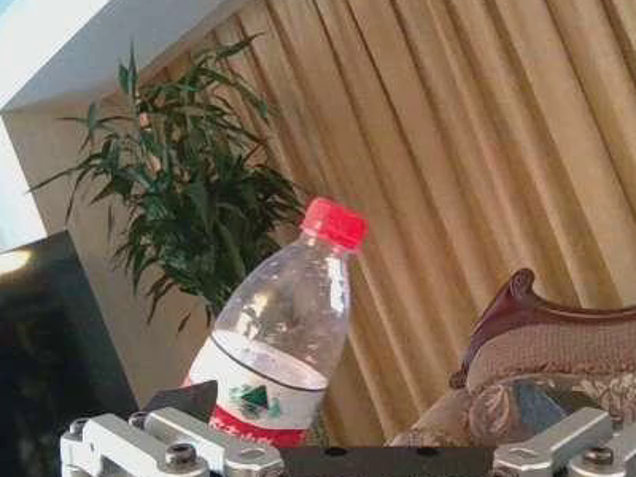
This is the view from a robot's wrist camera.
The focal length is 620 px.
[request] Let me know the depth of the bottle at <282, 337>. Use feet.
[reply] It's 1.0 feet away.
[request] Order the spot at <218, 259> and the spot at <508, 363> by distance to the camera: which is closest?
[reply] The spot at <508, 363>, it seems.
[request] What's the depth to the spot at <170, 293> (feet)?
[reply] I'd say 10.2 feet.
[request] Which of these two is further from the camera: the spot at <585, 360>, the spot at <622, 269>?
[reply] The spot at <622, 269> is further away.
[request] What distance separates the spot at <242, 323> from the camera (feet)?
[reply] Approximately 1.0 feet.
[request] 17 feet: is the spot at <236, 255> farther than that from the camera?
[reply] No
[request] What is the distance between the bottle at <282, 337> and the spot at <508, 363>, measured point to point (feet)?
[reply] approx 5.3 feet
